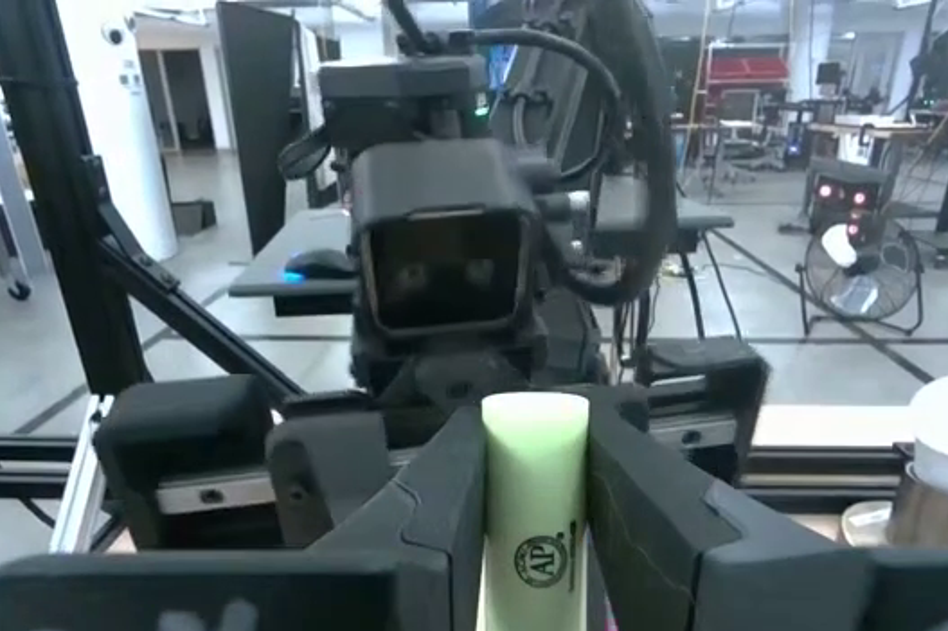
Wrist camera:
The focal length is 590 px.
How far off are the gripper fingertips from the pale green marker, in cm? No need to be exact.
2
